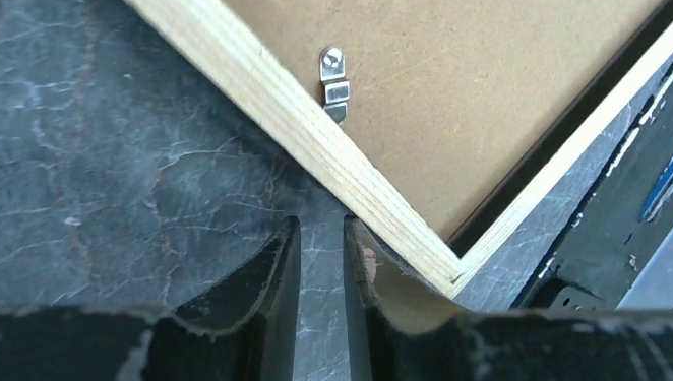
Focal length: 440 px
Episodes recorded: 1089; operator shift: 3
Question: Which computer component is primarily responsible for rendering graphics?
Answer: The graphics processing unit (GPU)

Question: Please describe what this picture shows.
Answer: A dark two-fingered gripper is positioned above a blue-grey marbled surface, near the corner of a pale-edged frame with a brown board.

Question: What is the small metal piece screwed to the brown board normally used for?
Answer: It is normally used to hold something in place or fasten it.

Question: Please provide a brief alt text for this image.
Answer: Gripper near a frame corner

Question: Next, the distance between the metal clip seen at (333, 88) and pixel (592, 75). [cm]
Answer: 13.0 cm

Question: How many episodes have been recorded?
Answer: 1089 episodes

